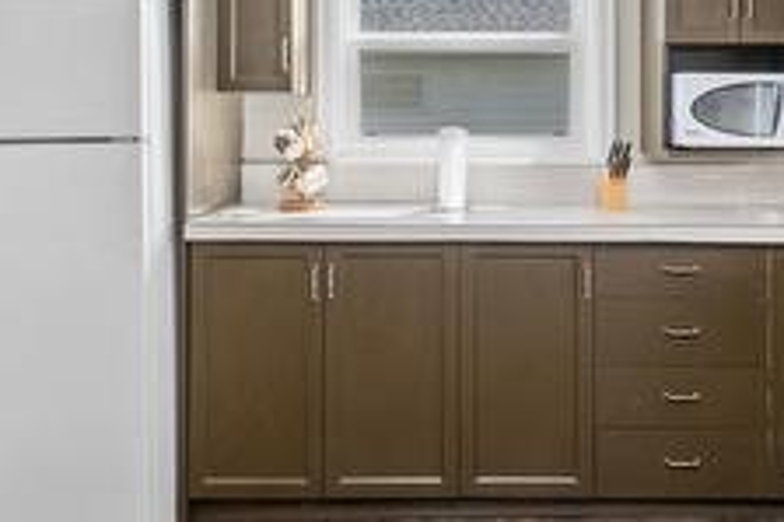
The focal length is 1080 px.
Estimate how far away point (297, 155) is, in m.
3.779
